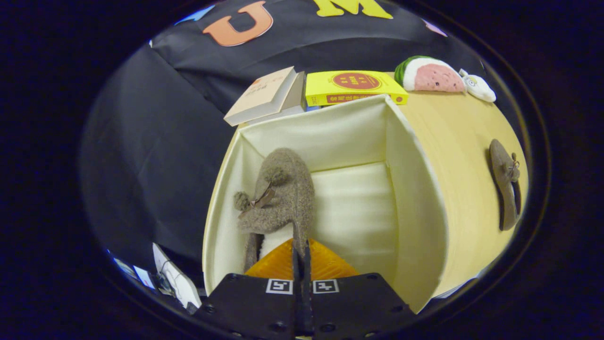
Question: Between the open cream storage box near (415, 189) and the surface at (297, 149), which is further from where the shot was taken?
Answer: the surface at (297, 149)

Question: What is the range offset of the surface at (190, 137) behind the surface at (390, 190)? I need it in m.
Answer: about 0.400 meters

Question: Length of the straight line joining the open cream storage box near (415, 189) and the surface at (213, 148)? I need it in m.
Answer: about 0.926 meters

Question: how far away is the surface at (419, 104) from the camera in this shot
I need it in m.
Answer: about 0.301 meters

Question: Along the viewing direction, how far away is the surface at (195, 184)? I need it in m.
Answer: about 0.687 meters

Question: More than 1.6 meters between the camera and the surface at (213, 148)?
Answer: nope

